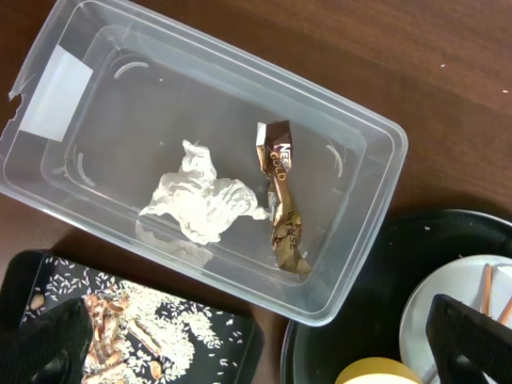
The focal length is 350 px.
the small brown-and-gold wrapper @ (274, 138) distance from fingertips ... 10.5 in
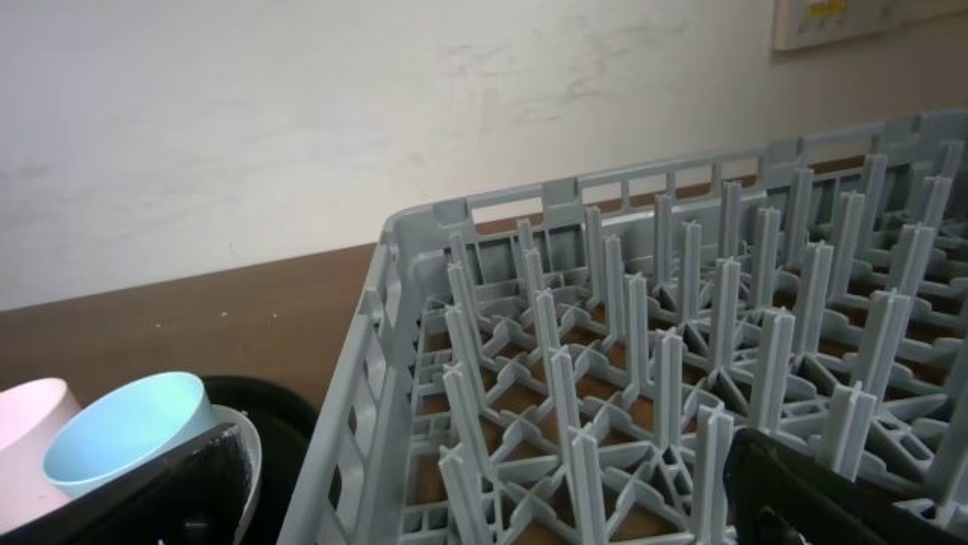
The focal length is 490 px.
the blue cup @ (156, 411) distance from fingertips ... 10.8 in
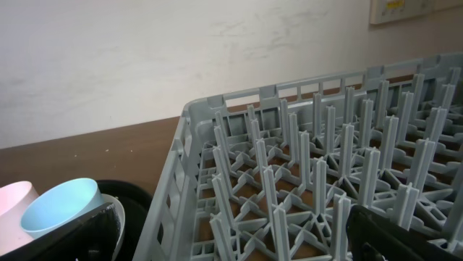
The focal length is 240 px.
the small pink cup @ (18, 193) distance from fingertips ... 13.5 in
